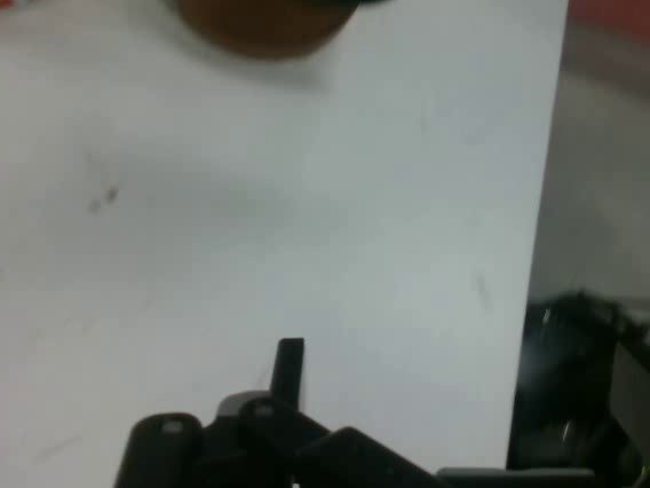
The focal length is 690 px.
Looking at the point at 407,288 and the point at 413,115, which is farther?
the point at 413,115

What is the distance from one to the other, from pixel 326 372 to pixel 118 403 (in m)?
0.12

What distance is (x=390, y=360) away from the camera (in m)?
0.43

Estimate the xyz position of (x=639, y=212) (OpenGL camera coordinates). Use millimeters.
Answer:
(551, 55, -1212)

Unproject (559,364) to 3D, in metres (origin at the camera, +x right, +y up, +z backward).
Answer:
(0.306, -0.158, -0.906)

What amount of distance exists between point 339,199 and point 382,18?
154 mm

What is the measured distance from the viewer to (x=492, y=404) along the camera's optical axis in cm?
43.5

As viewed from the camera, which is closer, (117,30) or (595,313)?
(117,30)

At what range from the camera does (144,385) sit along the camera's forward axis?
1.302 ft

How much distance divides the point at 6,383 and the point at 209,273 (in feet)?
0.41

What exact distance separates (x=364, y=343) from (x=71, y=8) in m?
0.29

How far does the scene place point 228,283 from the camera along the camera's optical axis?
1.398 feet

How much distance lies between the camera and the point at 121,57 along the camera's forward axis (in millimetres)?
462

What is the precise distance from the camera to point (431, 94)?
505 millimetres

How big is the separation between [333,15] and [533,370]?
1.939 feet

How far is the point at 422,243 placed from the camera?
463 mm

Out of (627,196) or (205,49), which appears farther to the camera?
(627,196)

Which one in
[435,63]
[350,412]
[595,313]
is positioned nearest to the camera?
[350,412]

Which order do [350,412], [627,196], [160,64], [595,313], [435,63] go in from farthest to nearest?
[627,196]
[595,313]
[435,63]
[160,64]
[350,412]

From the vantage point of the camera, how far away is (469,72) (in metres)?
0.52

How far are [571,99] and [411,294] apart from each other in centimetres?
94.8

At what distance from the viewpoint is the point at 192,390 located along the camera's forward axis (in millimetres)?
401

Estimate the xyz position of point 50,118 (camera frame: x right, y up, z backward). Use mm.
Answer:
(-171, 78, -438)
